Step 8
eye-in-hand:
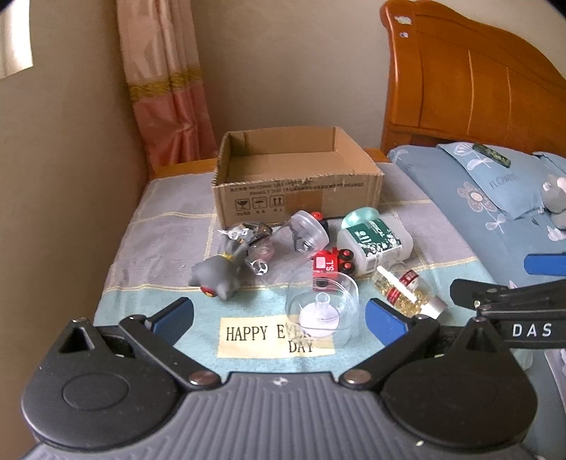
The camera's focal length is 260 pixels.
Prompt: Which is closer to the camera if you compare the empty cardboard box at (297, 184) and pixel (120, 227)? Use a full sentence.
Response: Of the empty cardboard box at (297, 184) and pixel (120, 227), the camera is closer to the empty cardboard box at (297, 184).

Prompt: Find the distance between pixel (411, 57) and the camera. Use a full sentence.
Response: From where the picture was taken, pixel (411, 57) is about 690 mm away.

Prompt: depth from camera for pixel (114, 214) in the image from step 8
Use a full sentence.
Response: The z-distance from the camera to pixel (114, 214) in the image from step 8 is 635 mm.

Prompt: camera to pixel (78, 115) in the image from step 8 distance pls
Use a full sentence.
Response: Pixel (78, 115) in the image from step 8 lies at roughly 438 mm from the camera.

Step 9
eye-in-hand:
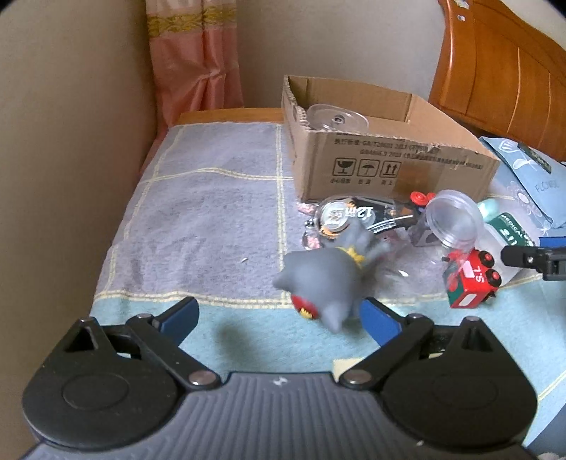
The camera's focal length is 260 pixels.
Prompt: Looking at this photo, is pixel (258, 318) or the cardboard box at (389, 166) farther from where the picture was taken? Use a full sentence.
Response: Between pixel (258, 318) and the cardboard box at (389, 166), the one lying at greater depth is the cardboard box at (389, 166).

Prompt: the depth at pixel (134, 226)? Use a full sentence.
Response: The camera sees pixel (134, 226) at a depth of 216 mm.

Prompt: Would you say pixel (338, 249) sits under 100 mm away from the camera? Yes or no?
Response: No

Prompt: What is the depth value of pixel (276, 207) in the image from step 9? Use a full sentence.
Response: From the look of it, pixel (276, 207) in the image from step 9 is 247 mm from the camera.

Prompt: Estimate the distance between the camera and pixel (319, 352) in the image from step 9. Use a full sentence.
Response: Measured from the camera, pixel (319, 352) in the image from step 9 is 157 mm away.

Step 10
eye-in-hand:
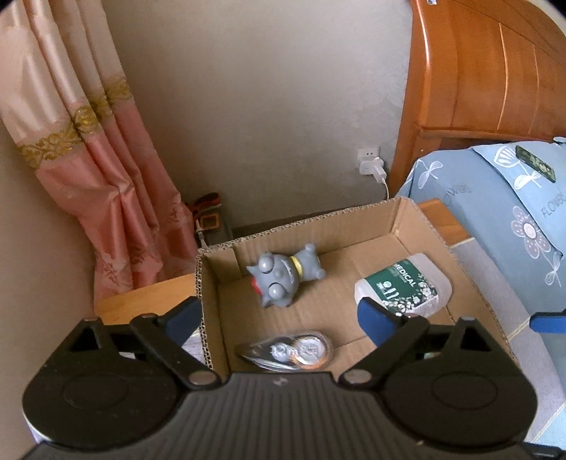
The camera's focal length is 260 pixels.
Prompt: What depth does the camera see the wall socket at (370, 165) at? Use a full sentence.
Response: The camera sees the wall socket at (370, 165) at a depth of 851 mm.

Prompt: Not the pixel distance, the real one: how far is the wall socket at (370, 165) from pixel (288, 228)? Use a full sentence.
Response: Going straight from the wall socket at (370, 165) to pixel (288, 228) covers 700 mm.

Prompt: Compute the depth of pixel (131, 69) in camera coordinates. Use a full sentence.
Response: Along the camera's viewing axis, pixel (131, 69) is 492 mm out.

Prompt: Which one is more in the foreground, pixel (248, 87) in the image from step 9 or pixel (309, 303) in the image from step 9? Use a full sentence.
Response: Between pixel (248, 87) in the image from step 9 and pixel (309, 303) in the image from step 9, the one closer to the camera is pixel (309, 303) in the image from step 9.

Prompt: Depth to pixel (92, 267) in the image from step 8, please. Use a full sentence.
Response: From where the picture was taken, pixel (92, 267) in the image from step 8 is about 530 mm away.

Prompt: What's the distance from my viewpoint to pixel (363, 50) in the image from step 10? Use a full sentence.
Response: From the lens, pixel (363, 50) in the image from step 10 is about 576 mm away.

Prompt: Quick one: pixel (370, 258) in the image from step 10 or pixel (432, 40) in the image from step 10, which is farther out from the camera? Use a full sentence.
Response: Seen from the camera, of pixel (432, 40) in the image from step 10 and pixel (370, 258) in the image from step 10 the further one is pixel (432, 40) in the image from step 10.

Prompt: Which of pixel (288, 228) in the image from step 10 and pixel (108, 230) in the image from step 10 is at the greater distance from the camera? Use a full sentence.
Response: Of pixel (288, 228) in the image from step 10 and pixel (108, 230) in the image from step 10, the one farther from the camera is pixel (108, 230) in the image from step 10.

